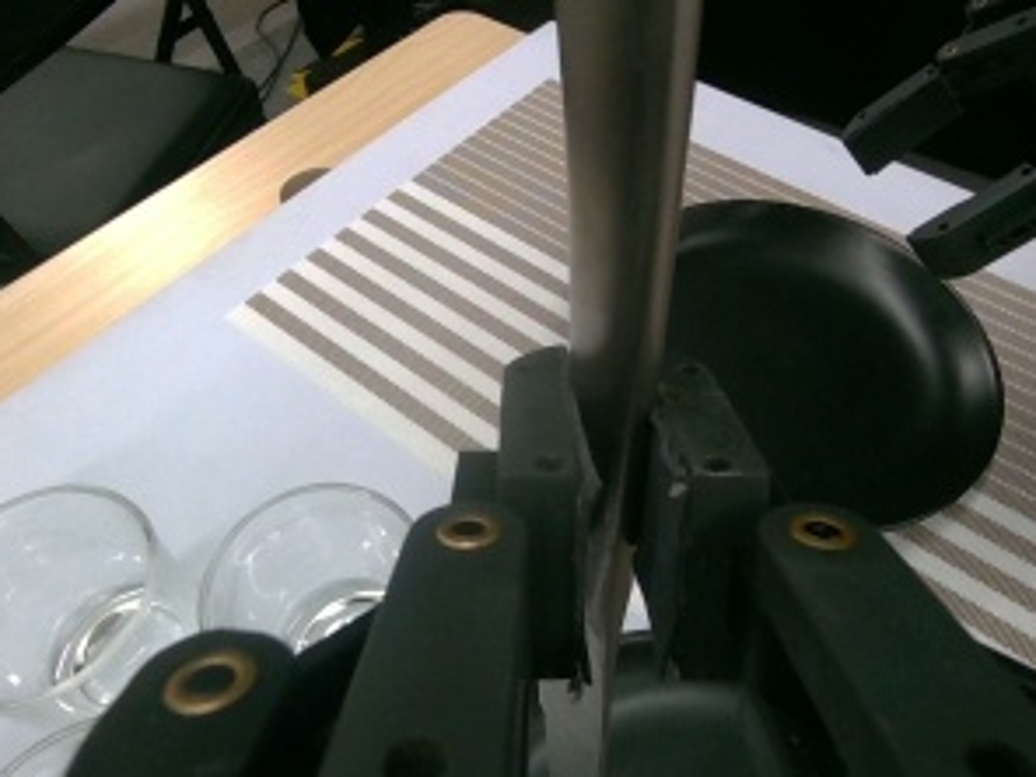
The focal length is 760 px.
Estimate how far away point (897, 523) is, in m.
0.32
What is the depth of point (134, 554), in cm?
29.6
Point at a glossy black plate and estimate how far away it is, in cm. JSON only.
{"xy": [841, 341], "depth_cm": 40.8}
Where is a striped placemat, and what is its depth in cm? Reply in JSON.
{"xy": [400, 316], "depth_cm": 42.2}
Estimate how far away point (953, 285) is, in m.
0.45
